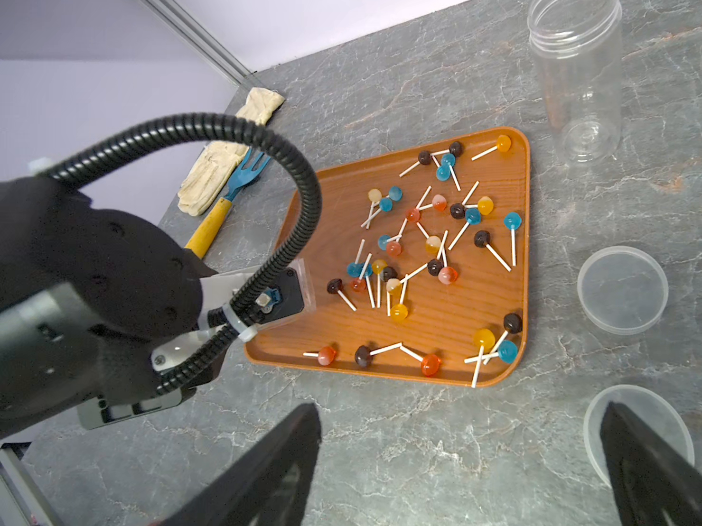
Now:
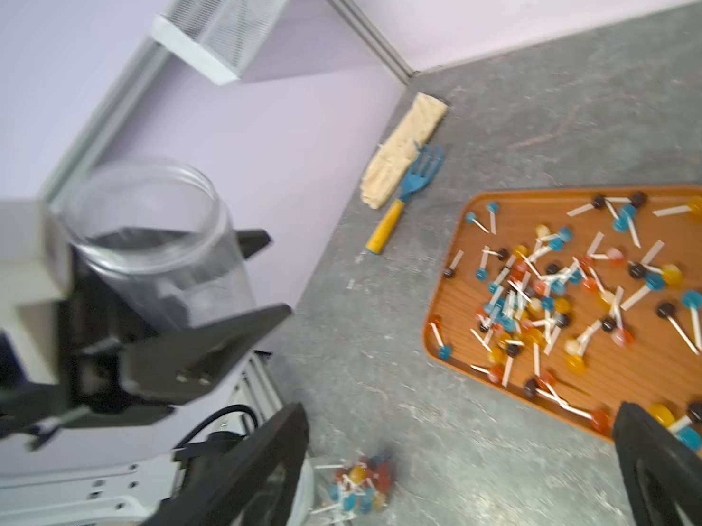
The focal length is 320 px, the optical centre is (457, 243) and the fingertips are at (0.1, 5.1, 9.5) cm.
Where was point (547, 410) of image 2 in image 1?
[383, 374]
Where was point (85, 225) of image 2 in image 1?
out of view
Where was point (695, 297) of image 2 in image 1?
[515, 219]
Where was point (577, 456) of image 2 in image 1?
[414, 414]
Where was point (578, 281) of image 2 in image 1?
[409, 235]
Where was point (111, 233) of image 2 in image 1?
out of view
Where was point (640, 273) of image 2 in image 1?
[461, 213]
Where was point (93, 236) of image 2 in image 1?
out of view
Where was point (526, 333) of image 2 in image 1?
[358, 300]
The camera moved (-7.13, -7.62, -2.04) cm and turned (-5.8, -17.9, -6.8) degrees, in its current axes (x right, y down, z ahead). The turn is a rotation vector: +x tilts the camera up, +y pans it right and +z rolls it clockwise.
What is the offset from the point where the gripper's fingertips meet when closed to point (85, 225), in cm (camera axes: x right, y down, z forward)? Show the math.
In image 1: out of view, so can't triangulate
Estimated depth ~ 13.2 cm
Right of the camera = (x - centre x) * depth / focal length = (85 - 457) * 13.2 / 320 = -15.3 cm
Down from the camera = (y - centre y) * depth / focal length = (225 - 243) * 13.2 / 320 = -0.7 cm
Offset = (right, down, depth) - fingertips = (-15.3, -0.7, 13.2) - (0.1, 5.1, 9.5) = (-15.4, -5.8, 3.7) cm
Would closing now pinch that exact spot? no
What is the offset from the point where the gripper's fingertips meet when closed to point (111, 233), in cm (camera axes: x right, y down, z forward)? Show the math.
In image 1: out of view, so can't triangulate
Estimated depth ~ 13.5 cm
Right of the camera = (x - centre x) * depth / focal length = (111 - 457) * 13.5 / 320 = -14.6 cm
Down from the camera = (y - centre y) * depth / focal length = (233 - 243) * 13.5 / 320 = -0.4 cm
Offset = (right, down, depth) - fingertips = (-14.6, -0.4, 13.5) - (0.1, 5.1, 9.5) = (-14.7, -5.5, 4.0) cm
Would closing now pinch that exact spot? no
